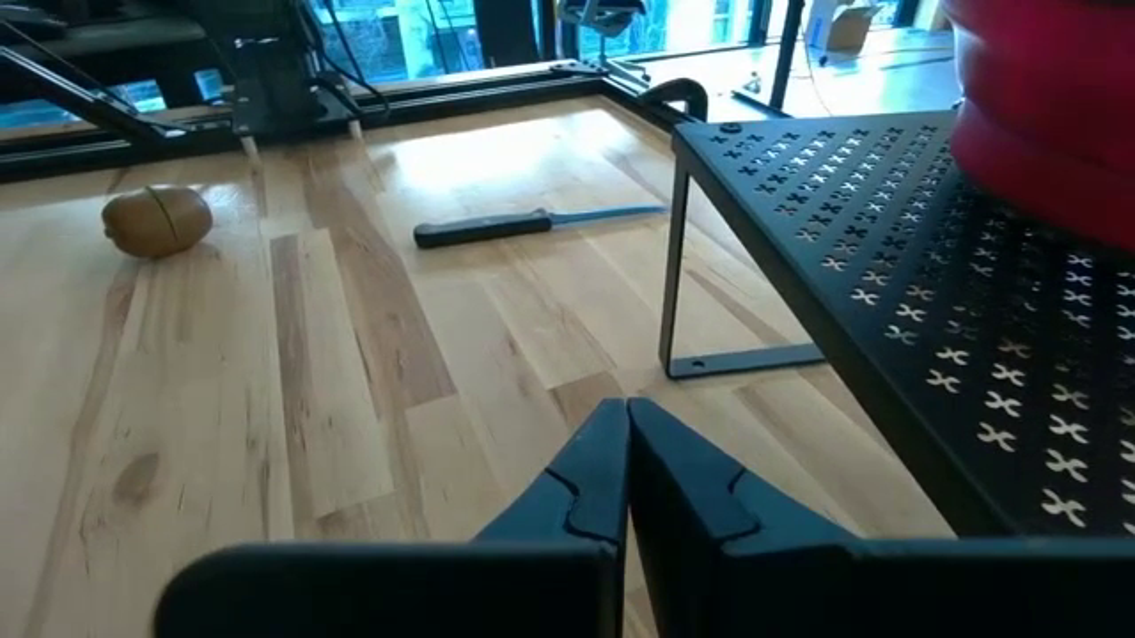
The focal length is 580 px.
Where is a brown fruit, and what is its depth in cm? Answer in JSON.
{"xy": [155, 218], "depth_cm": 41.1}
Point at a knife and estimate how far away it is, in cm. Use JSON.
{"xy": [493, 227], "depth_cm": 44.7}
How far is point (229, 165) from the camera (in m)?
0.568
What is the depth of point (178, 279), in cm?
40.5
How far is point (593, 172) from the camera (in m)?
0.549
